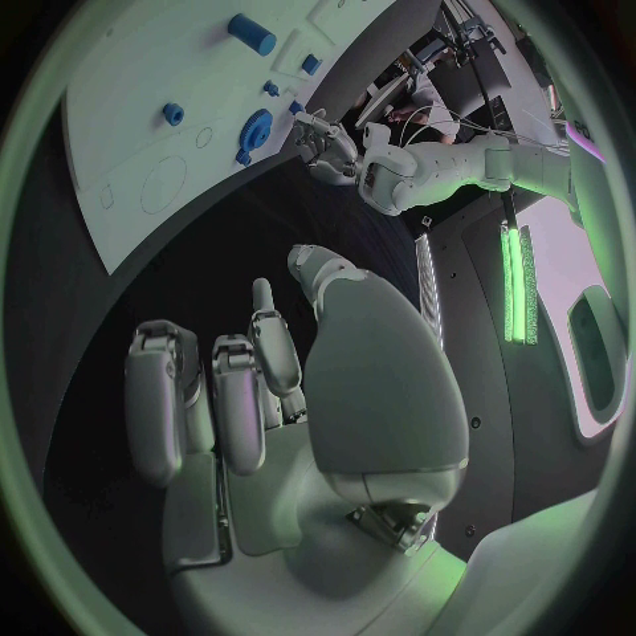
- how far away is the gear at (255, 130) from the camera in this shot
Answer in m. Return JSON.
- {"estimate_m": 0.20}
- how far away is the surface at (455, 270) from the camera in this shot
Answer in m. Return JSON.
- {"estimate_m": 1.86}
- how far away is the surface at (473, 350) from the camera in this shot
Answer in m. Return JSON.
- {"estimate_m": 1.30}
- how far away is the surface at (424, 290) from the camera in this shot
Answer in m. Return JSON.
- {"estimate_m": 2.11}
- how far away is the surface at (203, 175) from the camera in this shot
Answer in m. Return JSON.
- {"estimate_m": 0.19}
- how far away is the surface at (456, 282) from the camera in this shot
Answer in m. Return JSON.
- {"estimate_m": 1.77}
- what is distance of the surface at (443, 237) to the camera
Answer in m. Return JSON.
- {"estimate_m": 2.26}
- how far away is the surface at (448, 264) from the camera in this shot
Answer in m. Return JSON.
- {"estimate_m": 1.98}
